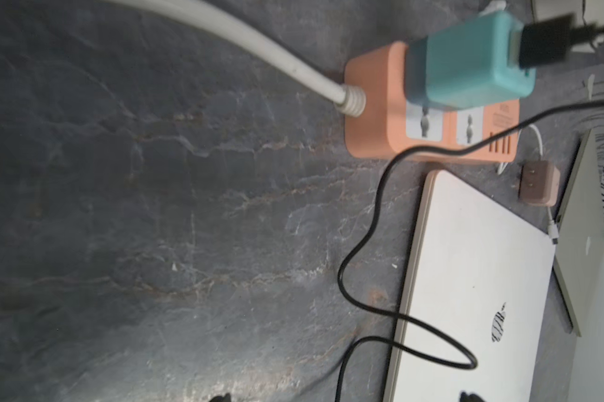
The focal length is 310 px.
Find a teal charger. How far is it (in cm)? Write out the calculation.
Location: (462, 65)
Opposite edges: (405, 77), (518, 52)
Span in pixels = sqrt((518 - 405)^2 + (77 - 52)^2) = 116 px
Actual span ≈ 4.7 cm
Distance = focal length * actual span / span in pixels = 310 * 4.7 / 116 = 12.6 cm
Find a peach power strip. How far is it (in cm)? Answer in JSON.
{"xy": [394, 125], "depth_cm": 15.2}
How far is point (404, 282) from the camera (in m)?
0.215
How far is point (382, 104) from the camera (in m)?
0.150
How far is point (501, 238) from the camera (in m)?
0.293
